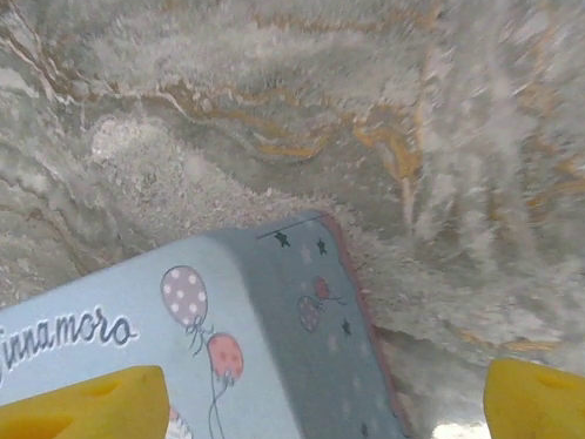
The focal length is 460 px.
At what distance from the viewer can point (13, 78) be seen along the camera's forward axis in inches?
10.15

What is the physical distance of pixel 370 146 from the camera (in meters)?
0.176

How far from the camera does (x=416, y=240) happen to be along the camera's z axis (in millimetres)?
173

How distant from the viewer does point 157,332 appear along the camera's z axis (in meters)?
0.133

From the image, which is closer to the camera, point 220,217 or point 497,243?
point 497,243

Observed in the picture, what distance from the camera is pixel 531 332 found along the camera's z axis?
0.523 ft

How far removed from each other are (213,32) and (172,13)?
2.4cm

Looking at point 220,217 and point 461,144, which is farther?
point 220,217

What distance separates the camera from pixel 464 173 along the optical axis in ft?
0.530

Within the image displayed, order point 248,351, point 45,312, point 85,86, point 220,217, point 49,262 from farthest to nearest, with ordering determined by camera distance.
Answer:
point 49,262 > point 85,86 > point 220,217 > point 45,312 > point 248,351

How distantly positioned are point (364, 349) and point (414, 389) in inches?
1.22

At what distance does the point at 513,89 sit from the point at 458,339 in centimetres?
9.3

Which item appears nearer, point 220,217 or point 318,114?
point 318,114

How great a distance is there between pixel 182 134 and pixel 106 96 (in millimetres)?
50

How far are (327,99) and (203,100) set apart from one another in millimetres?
59

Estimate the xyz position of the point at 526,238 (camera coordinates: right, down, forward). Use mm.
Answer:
(82, 7, 156)

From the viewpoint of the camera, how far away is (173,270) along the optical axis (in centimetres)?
12.7

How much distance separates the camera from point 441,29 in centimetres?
15.8

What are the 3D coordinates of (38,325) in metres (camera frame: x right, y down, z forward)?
(-0.083, 0.035, 0.156)

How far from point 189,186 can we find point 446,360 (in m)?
0.135

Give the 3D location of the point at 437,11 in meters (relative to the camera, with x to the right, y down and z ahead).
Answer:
(0.051, -0.074, 0.157)

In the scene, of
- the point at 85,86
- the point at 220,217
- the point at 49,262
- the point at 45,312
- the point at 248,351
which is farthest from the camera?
the point at 49,262

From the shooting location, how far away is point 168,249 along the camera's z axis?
0.417 feet
